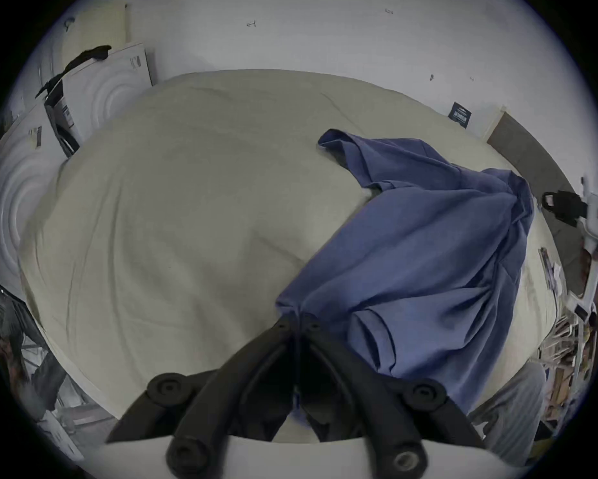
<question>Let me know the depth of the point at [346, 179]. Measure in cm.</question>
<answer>Around 19.7 cm.</answer>
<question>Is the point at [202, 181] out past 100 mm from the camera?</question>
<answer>Yes.</answer>
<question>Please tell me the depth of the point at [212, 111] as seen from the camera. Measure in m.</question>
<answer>Around 0.272 m.</answer>
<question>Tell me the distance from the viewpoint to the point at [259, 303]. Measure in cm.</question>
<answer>Around 12.8 cm.</answer>
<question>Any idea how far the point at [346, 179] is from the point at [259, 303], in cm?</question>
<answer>Around 15.9 cm.</answer>
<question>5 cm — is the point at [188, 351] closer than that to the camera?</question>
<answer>No.</answer>
